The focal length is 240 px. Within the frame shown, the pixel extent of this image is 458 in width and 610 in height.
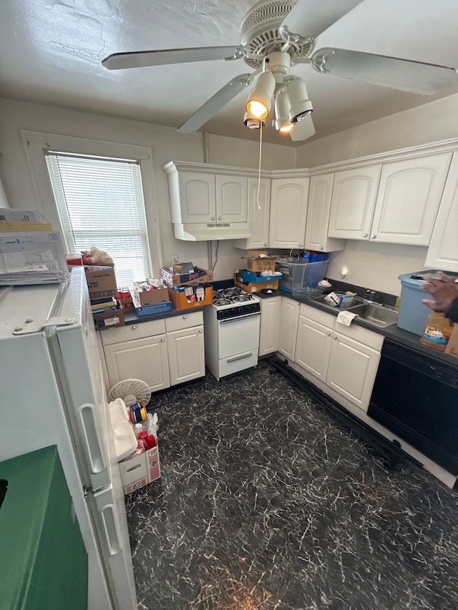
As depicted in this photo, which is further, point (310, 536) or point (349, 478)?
point (349, 478)

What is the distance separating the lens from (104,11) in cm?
101

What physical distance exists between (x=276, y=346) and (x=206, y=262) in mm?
1309

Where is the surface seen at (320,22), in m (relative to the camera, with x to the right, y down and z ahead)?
(0.25, -0.77, 0.66)

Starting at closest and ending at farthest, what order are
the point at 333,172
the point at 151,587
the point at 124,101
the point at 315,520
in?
the point at 151,587 < the point at 315,520 < the point at 124,101 < the point at 333,172

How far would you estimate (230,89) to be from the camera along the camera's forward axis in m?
1.01

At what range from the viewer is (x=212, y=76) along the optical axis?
1514mm

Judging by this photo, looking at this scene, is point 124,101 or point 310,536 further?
point 124,101

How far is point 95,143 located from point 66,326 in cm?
219

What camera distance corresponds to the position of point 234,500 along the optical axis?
5.08ft

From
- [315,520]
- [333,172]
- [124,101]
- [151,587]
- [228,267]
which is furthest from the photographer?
[228,267]

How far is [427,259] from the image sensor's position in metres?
1.79

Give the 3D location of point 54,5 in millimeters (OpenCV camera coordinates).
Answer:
(-709, -1215, 990)

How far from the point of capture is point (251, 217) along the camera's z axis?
2633 millimetres

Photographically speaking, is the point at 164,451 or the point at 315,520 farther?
the point at 164,451

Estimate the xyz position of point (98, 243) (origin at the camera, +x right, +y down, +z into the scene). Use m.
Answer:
(-1.22, -0.57, 2.28)

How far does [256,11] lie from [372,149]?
2.05 metres

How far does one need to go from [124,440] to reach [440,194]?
2.60 metres

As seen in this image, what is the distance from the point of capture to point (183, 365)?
2453mm

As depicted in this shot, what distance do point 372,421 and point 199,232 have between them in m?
2.25

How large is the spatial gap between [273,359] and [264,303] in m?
0.74

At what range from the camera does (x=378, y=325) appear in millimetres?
1907

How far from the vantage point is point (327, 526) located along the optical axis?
1415 mm
